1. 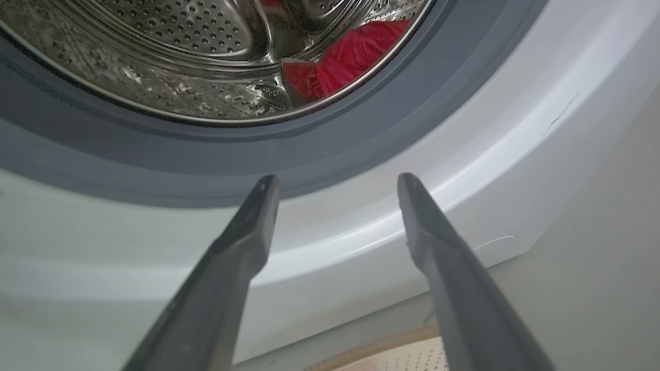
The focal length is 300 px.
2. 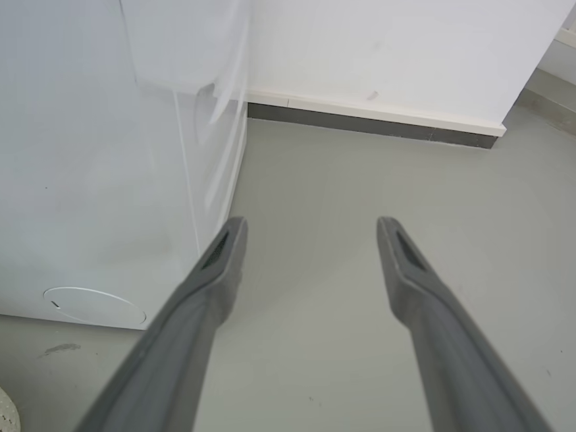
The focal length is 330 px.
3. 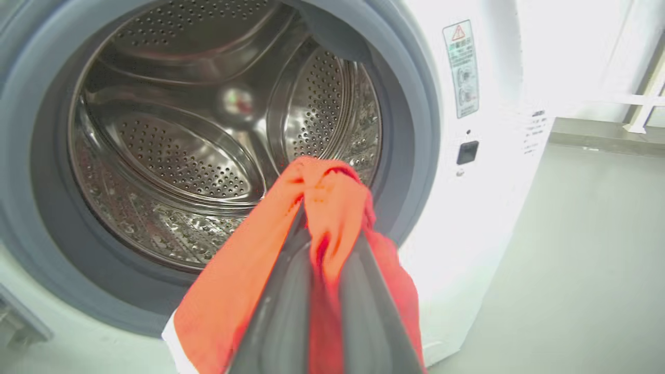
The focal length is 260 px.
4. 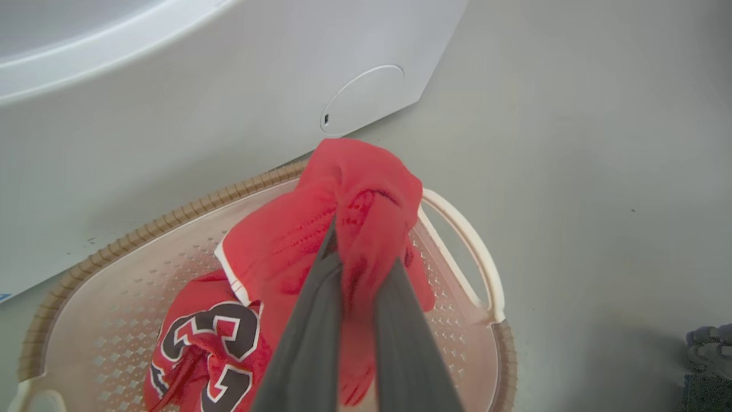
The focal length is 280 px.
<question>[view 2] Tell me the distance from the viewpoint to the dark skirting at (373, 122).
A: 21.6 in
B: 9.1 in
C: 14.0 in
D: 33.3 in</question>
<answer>D</answer>
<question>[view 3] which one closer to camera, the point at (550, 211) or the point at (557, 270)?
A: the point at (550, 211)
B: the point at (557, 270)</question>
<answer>B</answer>
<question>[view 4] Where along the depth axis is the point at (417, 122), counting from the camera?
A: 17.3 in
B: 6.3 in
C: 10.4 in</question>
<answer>A</answer>
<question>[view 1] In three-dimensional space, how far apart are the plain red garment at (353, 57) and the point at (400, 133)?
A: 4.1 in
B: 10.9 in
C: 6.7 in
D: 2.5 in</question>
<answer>C</answer>
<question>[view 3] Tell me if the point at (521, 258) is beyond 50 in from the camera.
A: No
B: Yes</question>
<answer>A</answer>
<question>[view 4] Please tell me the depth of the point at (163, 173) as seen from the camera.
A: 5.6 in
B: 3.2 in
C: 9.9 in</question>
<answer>C</answer>
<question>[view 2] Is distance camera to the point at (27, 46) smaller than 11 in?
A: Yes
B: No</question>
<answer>A</answer>
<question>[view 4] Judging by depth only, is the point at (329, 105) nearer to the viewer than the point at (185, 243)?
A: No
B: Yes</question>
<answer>A</answer>
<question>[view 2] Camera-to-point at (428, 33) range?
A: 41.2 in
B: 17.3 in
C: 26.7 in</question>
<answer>C</answer>
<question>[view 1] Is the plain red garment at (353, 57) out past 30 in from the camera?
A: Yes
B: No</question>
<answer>B</answer>
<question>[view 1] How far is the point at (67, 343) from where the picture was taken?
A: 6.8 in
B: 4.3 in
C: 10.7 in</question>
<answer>C</answer>
